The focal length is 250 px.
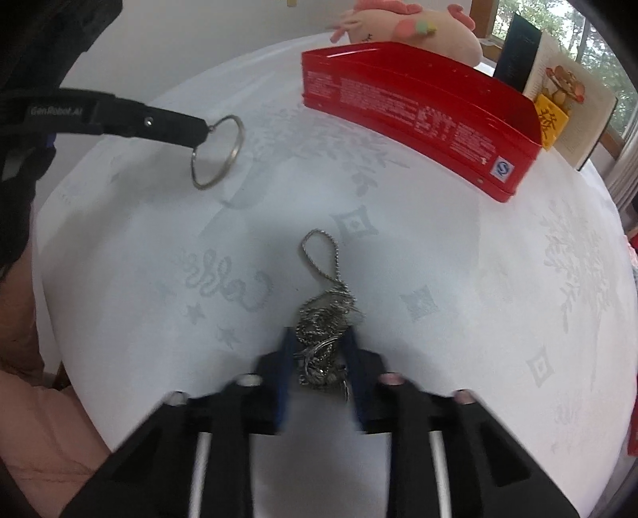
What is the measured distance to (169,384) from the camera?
10.9 centimetres

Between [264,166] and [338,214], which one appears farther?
[264,166]

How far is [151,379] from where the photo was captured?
110 mm

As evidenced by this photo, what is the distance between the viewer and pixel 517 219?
0.515ft

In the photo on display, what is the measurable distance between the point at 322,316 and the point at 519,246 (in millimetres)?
163

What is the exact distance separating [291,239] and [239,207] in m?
0.050

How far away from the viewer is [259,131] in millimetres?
210

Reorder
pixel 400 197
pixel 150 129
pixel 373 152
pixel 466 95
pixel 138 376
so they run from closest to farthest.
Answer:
1. pixel 150 129
2. pixel 138 376
3. pixel 400 197
4. pixel 373 152
5. pixel 466 95

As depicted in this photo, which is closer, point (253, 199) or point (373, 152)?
point (253, 199)

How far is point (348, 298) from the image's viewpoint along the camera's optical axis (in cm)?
12.9

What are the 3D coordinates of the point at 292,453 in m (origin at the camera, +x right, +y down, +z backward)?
(-0.013, 0.088, -0.095)

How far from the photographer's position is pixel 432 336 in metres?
0.119

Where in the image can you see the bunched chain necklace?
(325, 314)

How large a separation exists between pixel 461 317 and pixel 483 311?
1.7 centimetres

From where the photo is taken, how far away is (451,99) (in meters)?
0.132

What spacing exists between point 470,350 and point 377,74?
220 millimetres

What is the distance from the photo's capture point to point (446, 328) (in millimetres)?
121

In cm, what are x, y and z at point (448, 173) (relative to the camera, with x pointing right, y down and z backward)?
(11.4, -8.6, -17.9)
